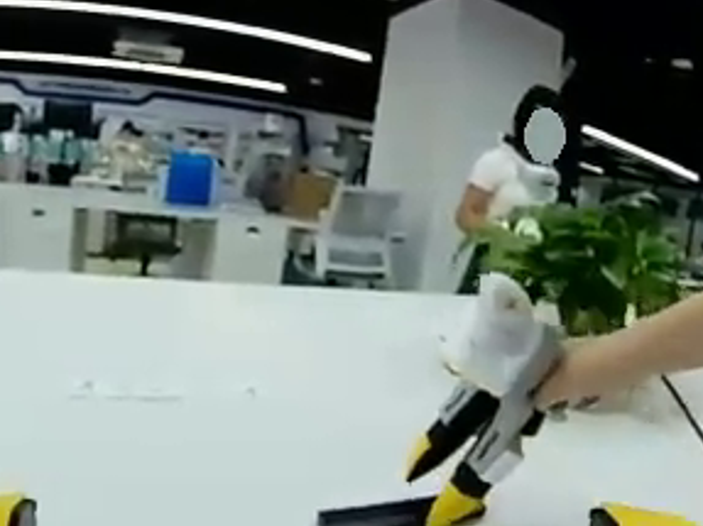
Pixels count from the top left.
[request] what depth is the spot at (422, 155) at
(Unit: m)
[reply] I'd say 3.28 metres.
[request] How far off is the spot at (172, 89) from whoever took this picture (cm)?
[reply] About 422 centimetres from the camera.
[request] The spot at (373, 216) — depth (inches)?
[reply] It's roughly 119 inches from the lens.
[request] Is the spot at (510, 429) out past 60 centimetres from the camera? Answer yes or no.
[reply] No
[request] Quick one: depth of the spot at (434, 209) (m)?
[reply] About 3.13 metres.
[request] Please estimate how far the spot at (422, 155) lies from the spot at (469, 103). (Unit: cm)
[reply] About 46 centimetres.
